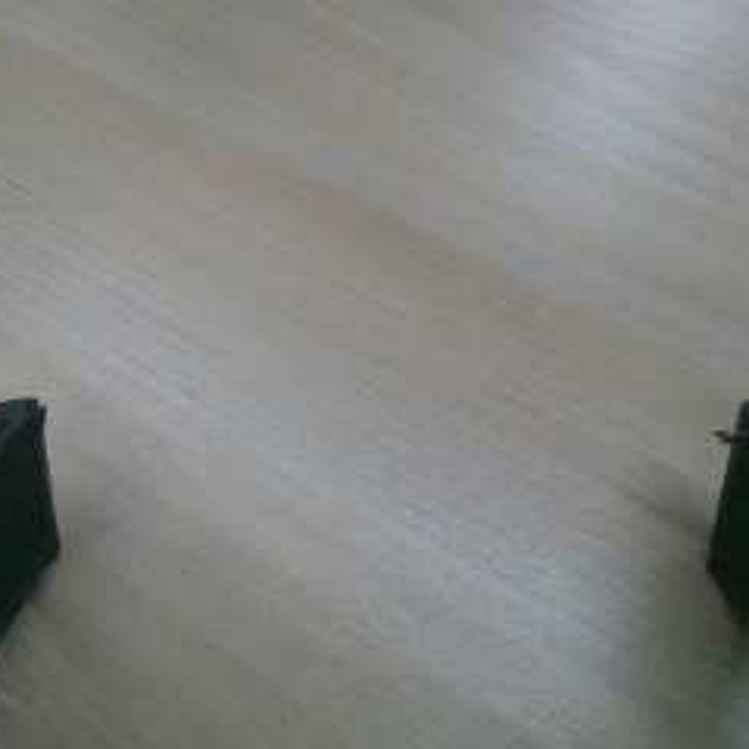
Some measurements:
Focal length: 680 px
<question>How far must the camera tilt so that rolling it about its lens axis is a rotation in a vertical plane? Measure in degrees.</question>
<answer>63</answer>
